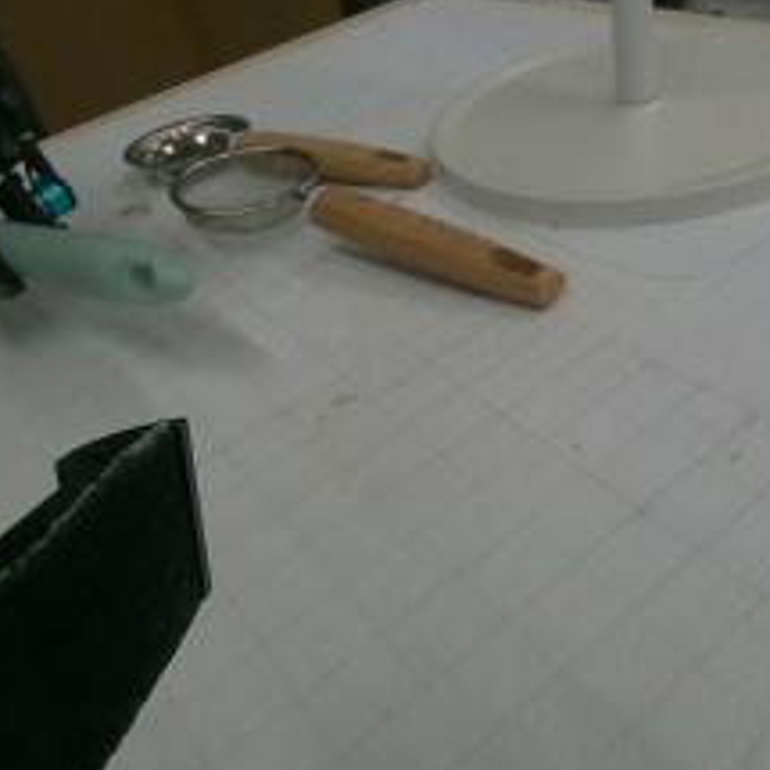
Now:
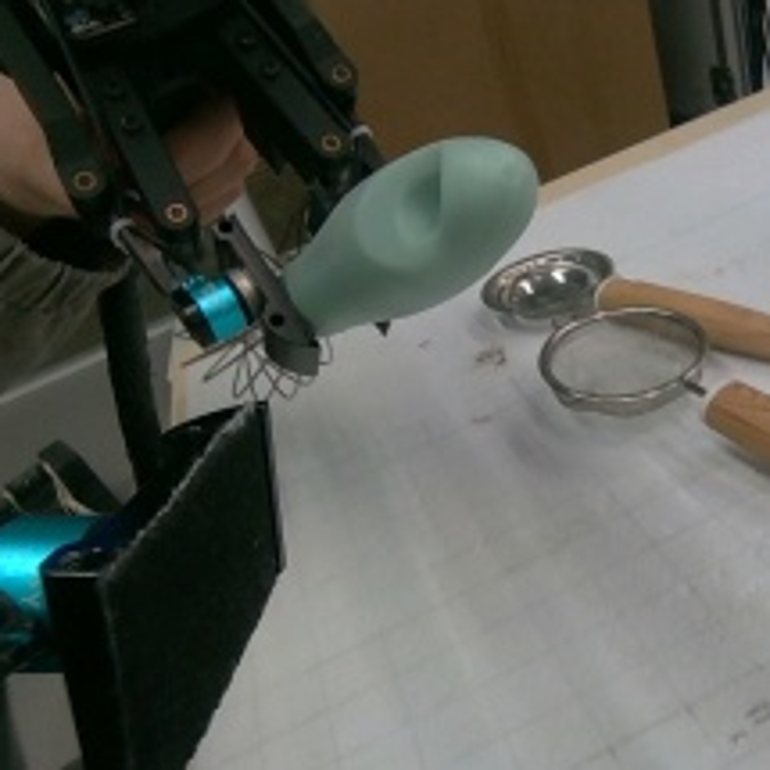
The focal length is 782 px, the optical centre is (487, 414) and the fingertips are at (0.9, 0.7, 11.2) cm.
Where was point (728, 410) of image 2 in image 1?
[327, 206]
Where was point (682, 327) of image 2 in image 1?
[301, 161]
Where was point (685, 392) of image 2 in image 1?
[300, 203]
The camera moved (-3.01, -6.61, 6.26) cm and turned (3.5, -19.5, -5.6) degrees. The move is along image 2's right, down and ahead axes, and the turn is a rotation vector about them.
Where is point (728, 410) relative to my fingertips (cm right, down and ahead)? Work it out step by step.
In image 1: (327, 206)
Lens distortion: small
With the camera's turn undone = (327, 206) rotated by (-3.5, 19.5, 5.6) degrees = (614, 257)
Shift in y = 257 - 410 = -153 px
Pixels from centre = 257 - 414 = -157 px
Depth = (focal length * move down - pixels from centre * move ahead) / shift = (782 * (-6.61) - (-157) * 6.26) / (-153) = (-5169.02 - (-982.82)) / (-153) = -4186.2 / (-153) = 27.4 cm
Right of the camera = (x - centre x) * depth / focal length = (728 - 487) * 27.4 / 782 = 8.4 cm
Down from the camera = (y - centre y) * depth / focal length = (410 - 414) * 27.4 / 782 = -0.1 cm
From the fingertips = (right, down, depth) - fingertips = (8.4, -0.1, 27.4) - (0.9, 0.7, 11.2) = (7.5, -0.8, 16.2) cm
If I closed now, would that point be between the fingertips? no
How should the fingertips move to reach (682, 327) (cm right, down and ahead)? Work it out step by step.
In image 1: (301, 161)
Lens distortion: small
With the camera's turn undone = (301, 161) rotated by (-3.5, 19.5, 5.6) degrees = (594, 213)
Shift in y = 213 - 327 = -114 px
Pixels from centre = 213 - 414 = -201 px
Depth = (focal length * move down - pixels from centre * move ahead) / shift = (782 * (-6.61) - (-201) * 6.26) / (-114) = (-5169.02 - (-1258.26)) / (-114) = -3910.76 / (-114) = 34.3 cm
Right of the camera = (x - centre x) * depth / focal length = (682 - 487) * 34.3 / 782 = 8.6 cm
Down from the camera = (y - centre y) * depth / focal length = (327 - 414) * 34.3 / 782 = -3.8 cm
From the fingertips = (right, down, depth) - fingertips = (8.6, -3.8, 34.3) - (0.9, 0.7, 11.2) = (7.7, -4.5, 23.1) cm
If I closed now, would that point be between the fingertips? no
